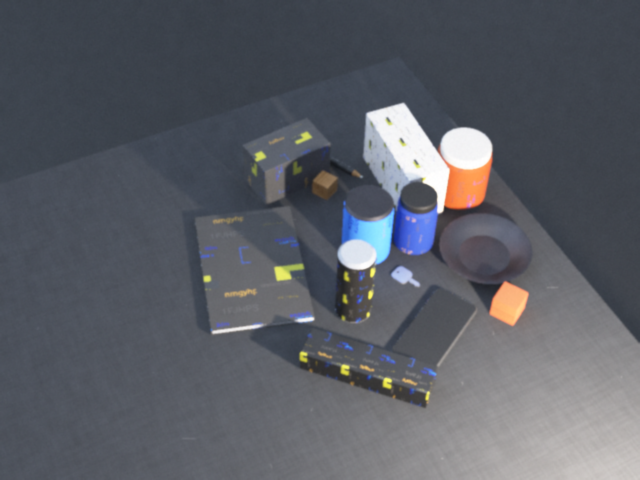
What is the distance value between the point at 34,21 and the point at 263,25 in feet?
2.12

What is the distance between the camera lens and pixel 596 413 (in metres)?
1.50

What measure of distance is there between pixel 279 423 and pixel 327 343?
13.1cm

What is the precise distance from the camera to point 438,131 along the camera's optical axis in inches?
73.20

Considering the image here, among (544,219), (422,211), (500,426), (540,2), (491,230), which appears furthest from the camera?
(540,2)

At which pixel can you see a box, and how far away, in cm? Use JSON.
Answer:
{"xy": [402, 153], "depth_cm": 167.9}

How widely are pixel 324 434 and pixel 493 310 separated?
32.2 centimetres

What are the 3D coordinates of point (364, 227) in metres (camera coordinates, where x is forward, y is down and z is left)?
(1.590, -0.018, -0.065)

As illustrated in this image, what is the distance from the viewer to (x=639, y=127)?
2.83 meters

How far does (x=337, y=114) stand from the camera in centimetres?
188.2

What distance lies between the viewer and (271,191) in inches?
67.82

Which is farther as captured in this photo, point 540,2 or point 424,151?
point 540,2

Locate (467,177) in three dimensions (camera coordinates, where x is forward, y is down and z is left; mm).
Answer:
(1678, -97, -228)

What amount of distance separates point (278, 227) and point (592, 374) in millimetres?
522

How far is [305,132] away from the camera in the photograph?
173.9 cm

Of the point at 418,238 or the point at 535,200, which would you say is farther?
the point at 535,200

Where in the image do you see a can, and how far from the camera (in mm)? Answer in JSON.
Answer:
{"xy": [355, 280], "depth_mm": 1510}

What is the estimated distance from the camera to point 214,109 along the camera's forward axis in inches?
112.06

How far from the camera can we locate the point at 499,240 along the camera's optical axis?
1696 mm
